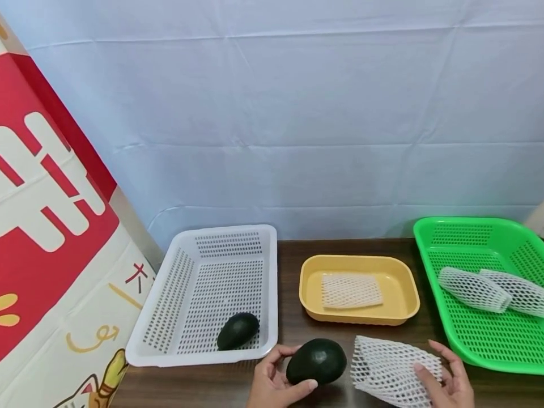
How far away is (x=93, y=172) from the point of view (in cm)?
53.7

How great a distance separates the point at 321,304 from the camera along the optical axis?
2.001ft

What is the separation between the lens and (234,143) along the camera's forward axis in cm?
56.9

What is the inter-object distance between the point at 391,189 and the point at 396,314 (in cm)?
31.3

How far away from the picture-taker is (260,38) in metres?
0.42

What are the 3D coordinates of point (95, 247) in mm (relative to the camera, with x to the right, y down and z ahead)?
(-322, 88, 522)

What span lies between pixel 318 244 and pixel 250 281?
8.43 inches

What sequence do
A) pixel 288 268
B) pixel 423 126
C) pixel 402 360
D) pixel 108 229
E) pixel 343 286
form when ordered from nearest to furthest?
pixel 402 360, pixel 423 126, pixel 108 229, pixel 343 286, pixel 288 268

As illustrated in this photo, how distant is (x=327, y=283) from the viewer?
0.62 meters

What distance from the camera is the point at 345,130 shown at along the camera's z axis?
518 millimetres

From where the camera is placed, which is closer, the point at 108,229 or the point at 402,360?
the point at 402,360

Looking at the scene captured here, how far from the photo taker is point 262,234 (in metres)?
0.73

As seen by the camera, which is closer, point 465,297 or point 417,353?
point 417,353

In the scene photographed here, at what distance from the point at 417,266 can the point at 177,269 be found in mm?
605

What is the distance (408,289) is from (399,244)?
0.574 feet

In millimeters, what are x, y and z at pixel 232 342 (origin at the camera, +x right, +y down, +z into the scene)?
(-78, 307, 550)

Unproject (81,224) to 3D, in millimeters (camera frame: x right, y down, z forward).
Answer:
(-327, 40, 494)

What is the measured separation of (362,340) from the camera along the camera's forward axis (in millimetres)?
434

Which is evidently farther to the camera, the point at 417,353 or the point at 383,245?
the point at 383,245

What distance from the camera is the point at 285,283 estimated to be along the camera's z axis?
0.69 m

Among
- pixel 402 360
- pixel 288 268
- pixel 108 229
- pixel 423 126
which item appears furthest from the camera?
pixel 288 268

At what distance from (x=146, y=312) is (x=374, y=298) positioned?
482mm

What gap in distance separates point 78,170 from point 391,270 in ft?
2.21
